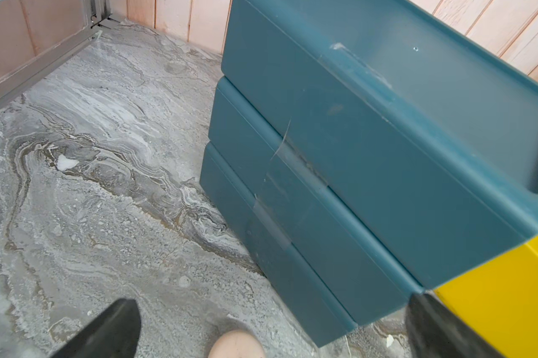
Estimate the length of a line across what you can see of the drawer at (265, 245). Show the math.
Actual span: about 19.2 cm
Edges: (202, 167), (338, 337)
Apparent span = sqrt((338 - 202)^2 + (337 - 167)^2) = 218 px
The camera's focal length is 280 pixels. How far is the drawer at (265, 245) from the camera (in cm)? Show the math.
Distance = focal length * actual span / apparent span = 280 * 19.2 / 218 = 24.7 cm
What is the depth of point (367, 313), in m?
0.192
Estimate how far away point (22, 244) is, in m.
0.248
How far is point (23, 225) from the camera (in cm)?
25.8
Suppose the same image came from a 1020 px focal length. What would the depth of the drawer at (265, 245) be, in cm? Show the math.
Distance = focal length * actual span / apparent span = 1020 * 19.2 / 218 = 89.8 cm
